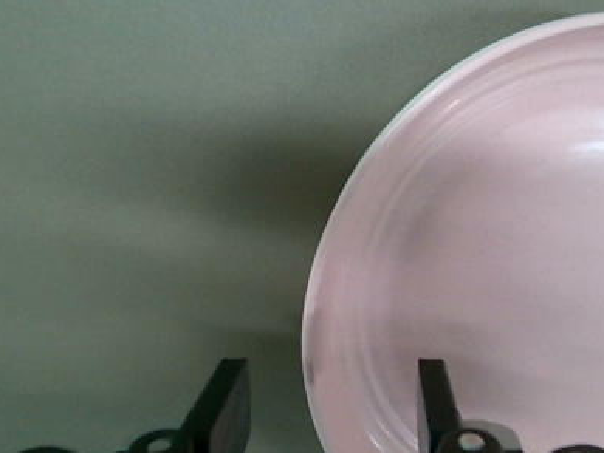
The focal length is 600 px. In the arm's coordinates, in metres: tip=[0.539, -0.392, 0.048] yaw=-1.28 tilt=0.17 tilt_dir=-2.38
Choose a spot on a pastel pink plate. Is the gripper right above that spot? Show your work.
Pastel pink plate: at (603, 220)
Where the gripper would land: (329, 333)
Gap right in the image ≈ 0.097 m
Gap up in the image ≈ 0.029 m
Image right, in the arm's axes = (cos(yaw), sin(yaw)) = (cos(-1.28), sin(-1.28)) = (0.287, -0.958)
Image up, in the arm's axes = (-sin(yaw), cos(yaw)) = (0.958, 0.287)
Move = gap right × image right + gap up × image up = 0.097 × (0.287, -0.958) + 0.029 × (0.958, 0.287) = (0.056, -0.085) m
Target = tip + move = (0.539, -0.392) + (0.056, -0.085) = (0.595, -0.477) m
Distance to move = √(0.056² + (-0.085)²) = 0.102 m
Lined up (within 0.02 m)? 0.102 ≥ 0.02, so no
